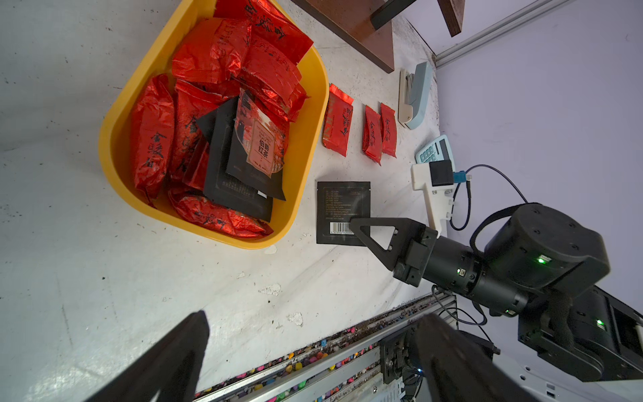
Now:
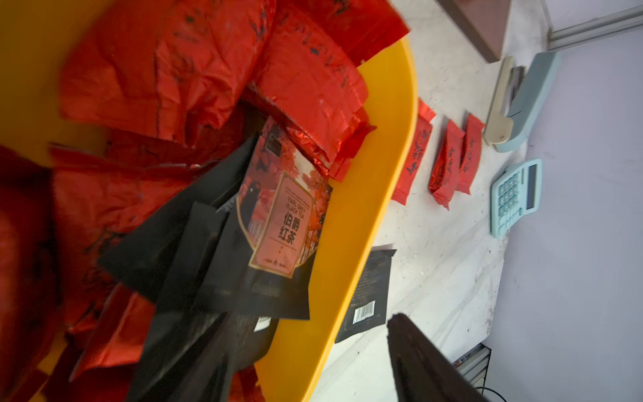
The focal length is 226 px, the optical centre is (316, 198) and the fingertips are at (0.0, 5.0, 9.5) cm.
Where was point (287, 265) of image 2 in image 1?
[266, 169]
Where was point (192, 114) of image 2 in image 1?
[225, 71]
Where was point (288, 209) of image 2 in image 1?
[260, 137]
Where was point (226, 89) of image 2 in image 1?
[238, 62]
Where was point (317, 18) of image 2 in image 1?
[270, 41]
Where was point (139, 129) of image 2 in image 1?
[203, 80]
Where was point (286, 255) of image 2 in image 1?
[265, 163]
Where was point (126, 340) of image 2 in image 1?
[199, 175]
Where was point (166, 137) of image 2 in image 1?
[214, 82]
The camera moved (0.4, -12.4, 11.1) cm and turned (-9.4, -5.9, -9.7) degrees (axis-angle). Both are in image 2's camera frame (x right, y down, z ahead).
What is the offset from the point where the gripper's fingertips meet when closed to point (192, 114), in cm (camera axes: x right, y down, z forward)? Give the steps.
Same point in image 1: (225, 71)
Lens distortion: small, but non-square pixels can throw off triangulation
Depth by eye: about 8.2 cm
Right of the camera: about -4.5 cm
Down from the camera: about -2.9 cm
From the fingertips = (right, down, depth) - fingertips = (-4.5, -2.9, 8.2) - (0.0, 5.0, 9.5) = (-4.5, -7.9, -1.3) cm
Between the fingers? no
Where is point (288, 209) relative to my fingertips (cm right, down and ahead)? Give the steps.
Same point in image 1: (260, 137)
Lens distortion: small, but non-square pixels can throw off triangulation
Depth by eye: about 12.9 cm
Right of the camera = (x - centre x) * depth / focal length = (288 - 316) * 12.9 / 226 = -1.6 cm
Down from the camera = (y - centre y) * depth / focal length = (209 - 198) * 12.9 / 226 = 0.6 cm
From the fingertips = (right, down, depth) - fingertips = (-1.6, 0.6, 12.9) - (0.0, 5.0, 9.5) = (-1.6, -4.4, 3.4) cm
Between the fingers? no
